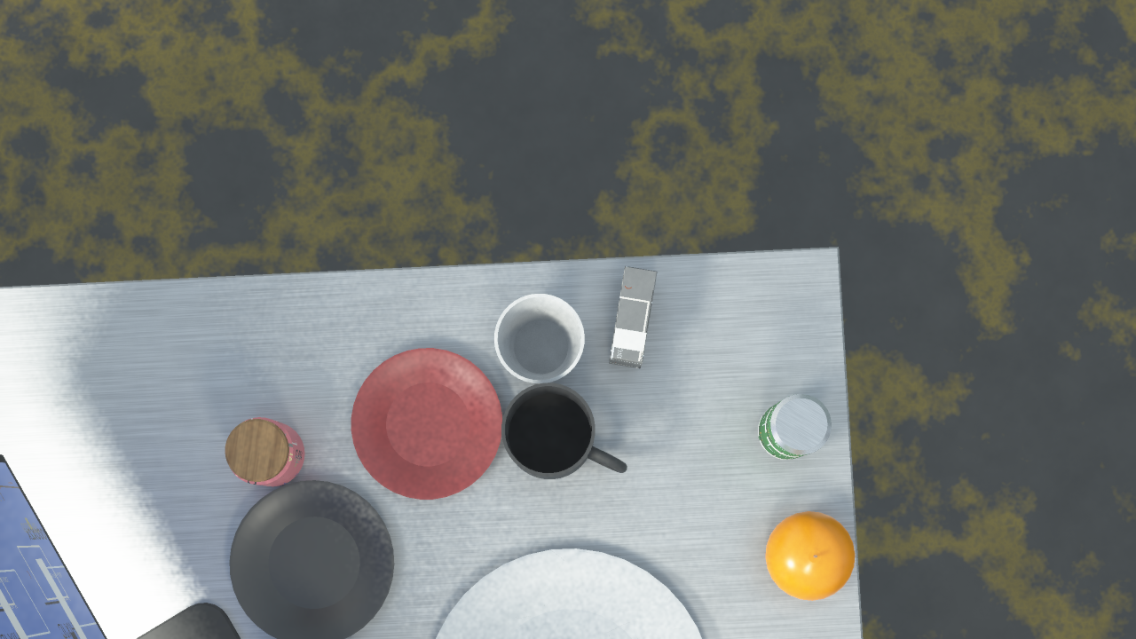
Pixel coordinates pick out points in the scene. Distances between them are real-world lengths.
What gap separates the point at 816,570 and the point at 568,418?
27.0cm

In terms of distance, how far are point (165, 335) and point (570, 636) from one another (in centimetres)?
47.2

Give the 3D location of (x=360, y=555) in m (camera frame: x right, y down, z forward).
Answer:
(-0.192, 0.218, 1.887)

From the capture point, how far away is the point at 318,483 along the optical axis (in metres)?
1.88

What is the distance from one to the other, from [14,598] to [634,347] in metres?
0.59

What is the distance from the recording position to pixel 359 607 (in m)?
1.87

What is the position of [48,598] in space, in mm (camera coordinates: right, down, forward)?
(-423, 227, 1661)

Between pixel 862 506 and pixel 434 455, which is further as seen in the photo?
pixel 862 506

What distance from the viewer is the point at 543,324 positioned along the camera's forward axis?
190.9cm

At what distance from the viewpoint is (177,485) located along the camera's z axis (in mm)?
1899

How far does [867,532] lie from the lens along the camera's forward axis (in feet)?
8.20

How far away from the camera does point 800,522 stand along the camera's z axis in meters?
1.83

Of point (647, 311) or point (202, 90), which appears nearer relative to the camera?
point (647, 311)

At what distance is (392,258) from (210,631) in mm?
763

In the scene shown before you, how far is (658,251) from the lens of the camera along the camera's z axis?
8.322ft

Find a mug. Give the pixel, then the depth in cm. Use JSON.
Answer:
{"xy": [552, 432], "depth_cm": 189.9}

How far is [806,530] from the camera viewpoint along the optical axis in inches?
71.83

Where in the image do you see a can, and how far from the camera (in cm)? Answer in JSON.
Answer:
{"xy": [794, 427], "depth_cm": 176.8}
